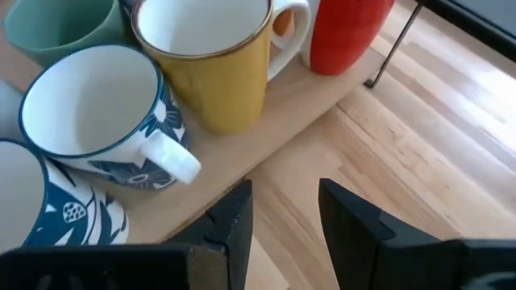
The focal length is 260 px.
Question: Up-down offset from the TCP line to the blue-flowered mug near (x=89, y=113), per the wrist camera?
Answer: up: 0.6 inches

Question: Would the gripper have to move left or right to meet the blue-flowered mug near (x=89, y=113)?
Answer: left

Question: How far back from the lens is the blue-flowered mug near (x=89, y=113)?
Answer: approx. 6.9 inches

